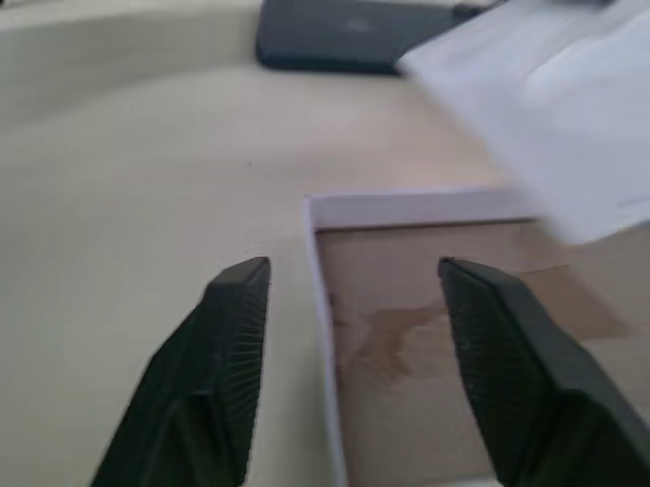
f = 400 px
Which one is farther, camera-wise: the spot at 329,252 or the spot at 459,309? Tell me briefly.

The spot at 329,252.

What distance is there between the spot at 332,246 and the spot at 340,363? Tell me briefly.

Best guess: 4.5 cm.

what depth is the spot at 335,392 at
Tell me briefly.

11.4 cm.

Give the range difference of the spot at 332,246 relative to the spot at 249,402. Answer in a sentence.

That's about 7.5 cm.

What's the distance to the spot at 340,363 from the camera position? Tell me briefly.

12.0 cm or so.

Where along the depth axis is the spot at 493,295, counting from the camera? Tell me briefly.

Around 7.3 cm.

